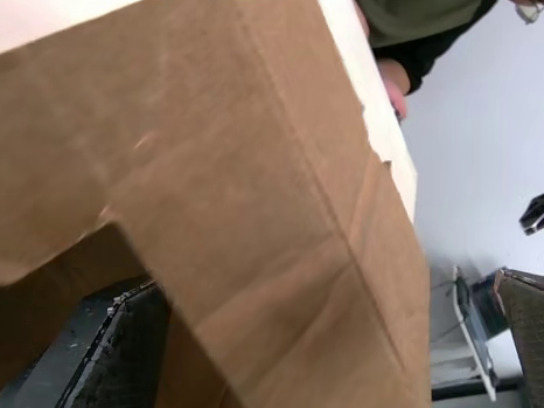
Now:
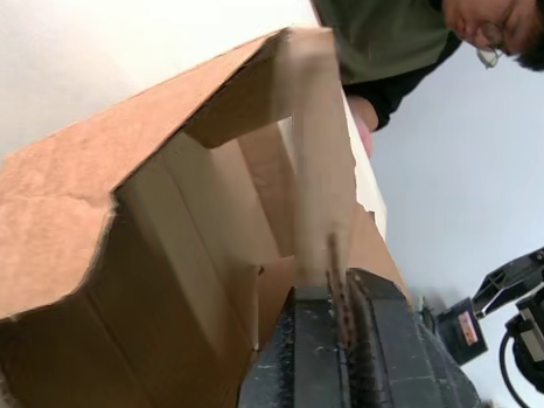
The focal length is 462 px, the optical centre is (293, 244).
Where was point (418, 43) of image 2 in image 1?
[452, 1]
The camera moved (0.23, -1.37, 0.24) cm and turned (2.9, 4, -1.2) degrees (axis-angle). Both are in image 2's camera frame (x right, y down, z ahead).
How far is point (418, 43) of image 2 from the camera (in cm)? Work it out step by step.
Match in image 1: (452, 1)
Lens distortion: small
Without the rotation = (452, 1) rotated by (-2.9, -4, 1.2) degrees = (418, 38)
Disparity in y = 38 - 43 = -5 px, too small to triangulate
Depth by eye ≈ 91.5 cm
